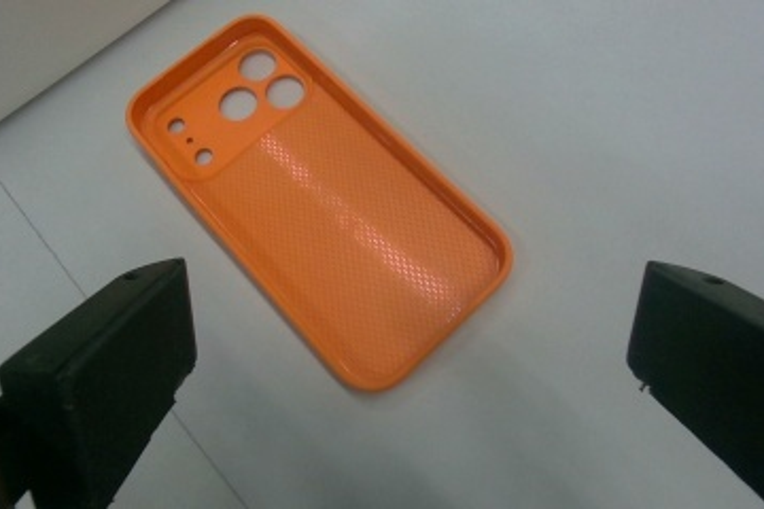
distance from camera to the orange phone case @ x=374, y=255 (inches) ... 7
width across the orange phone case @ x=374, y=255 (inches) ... 3
